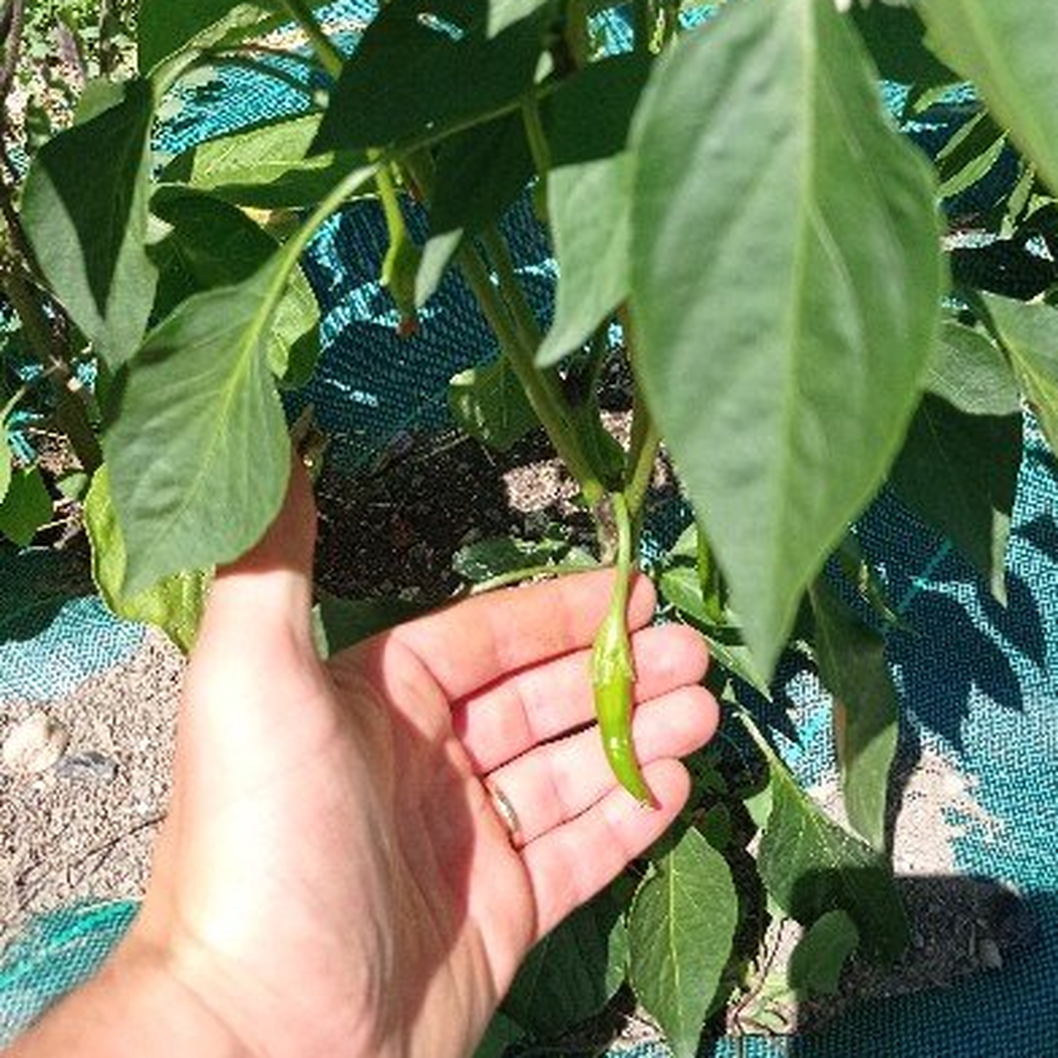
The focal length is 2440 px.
What is the maximum extent of the green chili pepper at (617,668)? Round it. Tell me briefly. The length of the green chili pepper at (617,668) is about 3 inches.
How far does the camera sit from the green leaf at (776,273)? Round it. Tell me briefly. Seen from the camera, the green leaf at (776,273) lies at a depth of 17 inches.
